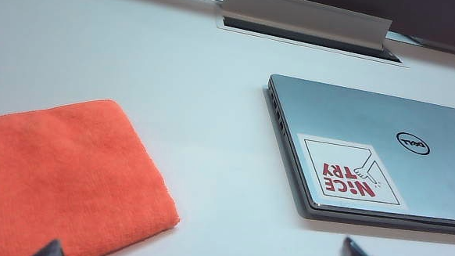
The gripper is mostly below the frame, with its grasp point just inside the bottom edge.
1. How much does the wrist need to advance for the fingertips to be even with the laptop at pixel <385, 157>? In inches, please. Digits only.
9.9
2. Is the rag at pixel <60, 180> positioned to the left or right of the gripper in this frame?
left
3. From the tips of the fingers, how far forward along the approach axis is the rag at pixel <60, 180>? In inches, please. Digits only.
5.5
4. From the jaws, how far left or right is the laptop at pixel <385, 157>? In inches, please. Digits only. Positive means right.
6.7
